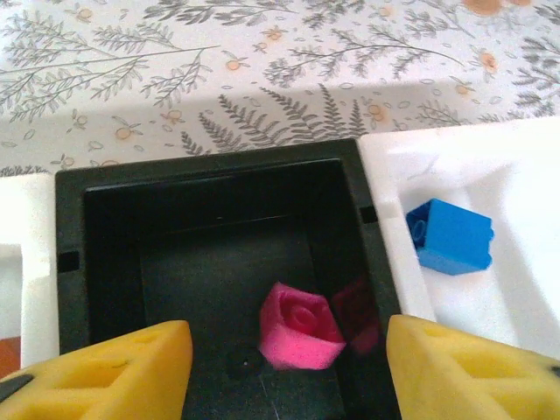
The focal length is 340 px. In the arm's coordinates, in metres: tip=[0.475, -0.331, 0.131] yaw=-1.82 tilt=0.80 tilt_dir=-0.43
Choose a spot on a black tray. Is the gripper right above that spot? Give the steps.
Black tray: pixel (189, 240)
Spot straight below the gripper: (255, 331)
Offset right in the image ~ -0.040 m
Offset up in the image ~ 0.051 m
Image right, in the arm's axes = (cos(yaw), sin(yaw)) = (cos(-1.82), sin(-1.82)) = (-0.247, -0.969)
Image up, in the arm's axes = (-sin(yaw), cos(yaw)) = (0.969, -0.247)
Move = offset right * image right + offset up * image up = -0.040 * (-0.247, -0.969) + 0.051 * (0.969, -0.247) = (0.059, 0.026) m
Goal = tip + move = (0.475, -0.331) + (0.059, 0.026) = (0.534, -0.305) m
Length of the move = sqrt(0.059**2 + 0.026**2) = 0.064 m
Lined up (within 0.02 m)? 0.064 >= 0.02, so no
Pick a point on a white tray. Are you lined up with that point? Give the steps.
White tray: pixel (496, 171)
Spot straight below the gripper: (255, 331)
Offset right in the image ~ 0.137 m
Offset up in the image ~ 0.089 m
Image right, in the arm's axes = (cos(yaw), sin(yaw)) = (cos(-1.82), sin(-1.82)) = (-0.247, -0.969)
Image up, in the arm's axes = (-sin(yaw), cos(yaw)) = (0.969, -0.247)
Move = offset right * image right + offset up * image up = 0.137 * (-0.247, -0.969) + 0.089 * (0.969, -0.247) = (0.052, -0.155) m
Goal = tip + move = (0.475, -0.331) + (0.052, -0.155) = (0.527, -0.486) m
Length of the move = sqrt(0.052**2 + (-0.155)**2) = 0.163 m
Lined up (within 0.02 m)? 0.163 >= 0.02, so no
